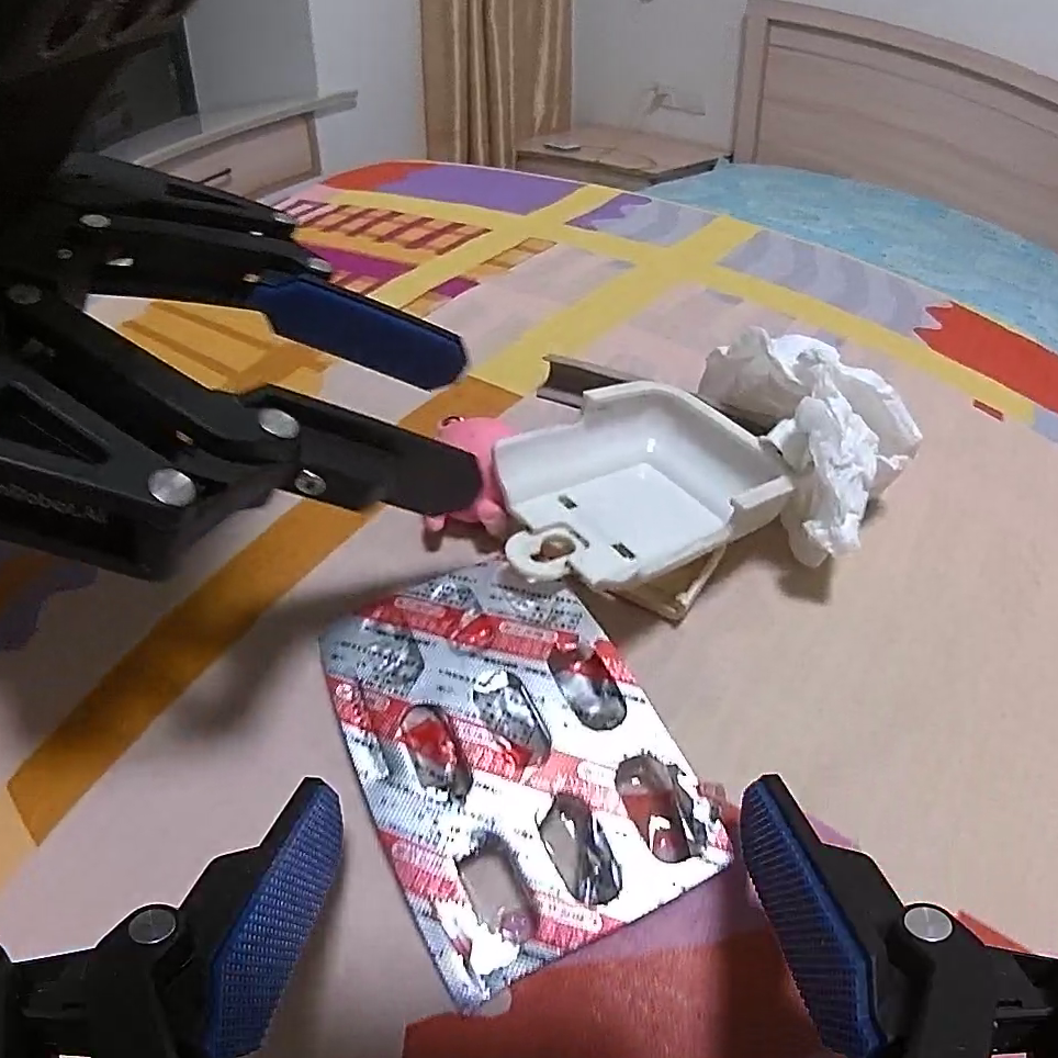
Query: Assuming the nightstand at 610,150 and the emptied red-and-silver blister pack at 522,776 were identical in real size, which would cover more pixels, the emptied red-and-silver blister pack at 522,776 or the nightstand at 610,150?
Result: the emptied red-and-silver blister pack
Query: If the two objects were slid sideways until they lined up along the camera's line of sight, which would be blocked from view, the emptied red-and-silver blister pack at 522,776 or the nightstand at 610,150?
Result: the nightstand
